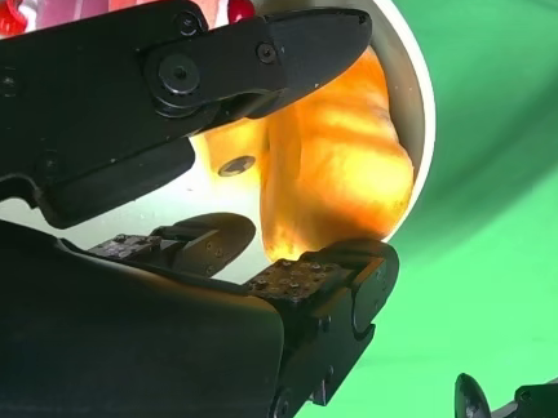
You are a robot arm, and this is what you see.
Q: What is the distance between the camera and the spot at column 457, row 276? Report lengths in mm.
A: The depth is 392 millimetres.
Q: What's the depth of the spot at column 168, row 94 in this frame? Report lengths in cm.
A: Approximately 7.9 centimetres.
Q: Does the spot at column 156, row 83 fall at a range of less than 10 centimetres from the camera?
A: yes
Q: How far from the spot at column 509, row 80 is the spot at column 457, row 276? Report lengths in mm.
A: Straight line: 177 millimetres.
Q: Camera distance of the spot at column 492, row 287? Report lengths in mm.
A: 406 millimetres.
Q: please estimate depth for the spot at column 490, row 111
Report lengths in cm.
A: Maybe 27.8 centimetres.
